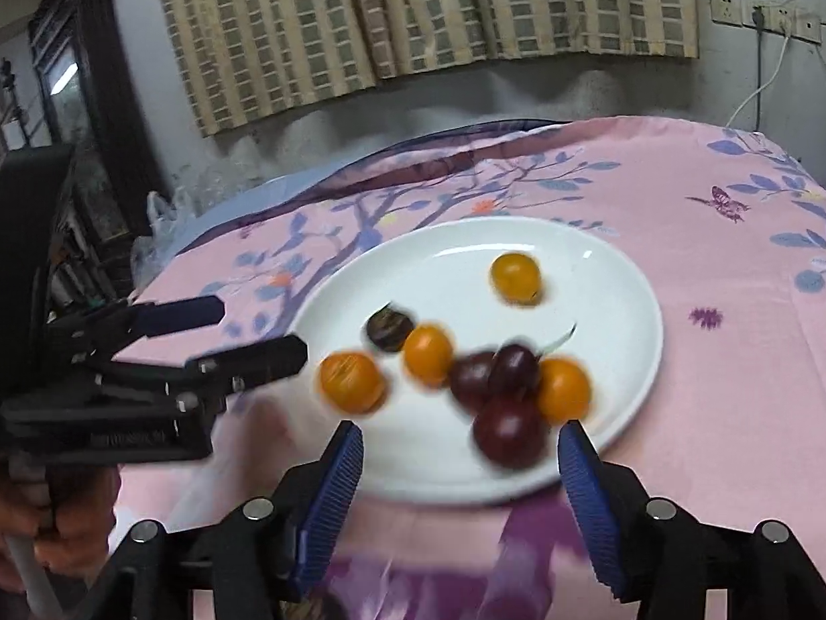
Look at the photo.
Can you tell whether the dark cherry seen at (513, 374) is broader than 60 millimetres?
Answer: no
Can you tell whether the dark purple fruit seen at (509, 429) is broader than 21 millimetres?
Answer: yes
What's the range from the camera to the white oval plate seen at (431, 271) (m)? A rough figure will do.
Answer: 0.35
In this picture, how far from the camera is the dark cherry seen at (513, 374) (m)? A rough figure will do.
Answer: 0.19
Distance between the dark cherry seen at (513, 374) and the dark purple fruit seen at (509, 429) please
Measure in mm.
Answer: 26
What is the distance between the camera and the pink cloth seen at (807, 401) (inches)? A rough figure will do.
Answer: 7
